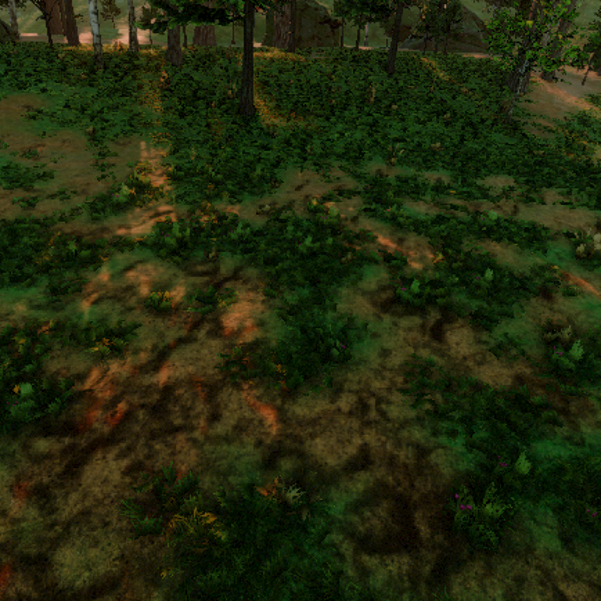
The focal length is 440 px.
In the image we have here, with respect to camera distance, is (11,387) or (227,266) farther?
(227,266)

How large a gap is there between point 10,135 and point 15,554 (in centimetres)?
1490

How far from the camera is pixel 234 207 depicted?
12527mm

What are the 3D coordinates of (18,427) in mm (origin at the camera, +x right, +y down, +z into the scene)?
(-3766, 1660, 5876)

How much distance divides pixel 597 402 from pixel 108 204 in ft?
38.2

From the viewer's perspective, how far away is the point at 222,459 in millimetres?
5864

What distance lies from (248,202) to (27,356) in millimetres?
7693

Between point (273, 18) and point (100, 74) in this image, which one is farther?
point (273, 18)

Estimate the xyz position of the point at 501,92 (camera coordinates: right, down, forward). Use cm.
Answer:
(1155, -1211, 2521)

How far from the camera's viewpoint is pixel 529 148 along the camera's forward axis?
19.2m

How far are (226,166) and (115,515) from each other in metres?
12.0

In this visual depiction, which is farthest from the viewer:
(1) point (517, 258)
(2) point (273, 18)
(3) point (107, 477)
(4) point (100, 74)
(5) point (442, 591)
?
(2) point (273, 18)

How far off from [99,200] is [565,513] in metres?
12.0

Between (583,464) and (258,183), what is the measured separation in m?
10.5

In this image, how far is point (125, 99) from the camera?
1725 cm

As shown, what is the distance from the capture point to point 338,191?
1395cm

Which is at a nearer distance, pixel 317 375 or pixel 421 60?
pixel 317 375

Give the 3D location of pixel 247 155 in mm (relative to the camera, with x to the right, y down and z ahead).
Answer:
(-1954, -5293, 15437)

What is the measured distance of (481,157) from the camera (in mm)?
17940

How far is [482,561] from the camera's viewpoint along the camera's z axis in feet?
16.9

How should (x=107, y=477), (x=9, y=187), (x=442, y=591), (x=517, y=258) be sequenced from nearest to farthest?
(x=442, y=591), (x=107, y=477), (x=517, y=258), (x=9, y=187)

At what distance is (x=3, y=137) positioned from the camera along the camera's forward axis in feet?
46.8

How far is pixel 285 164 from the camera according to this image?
1536 centimetres
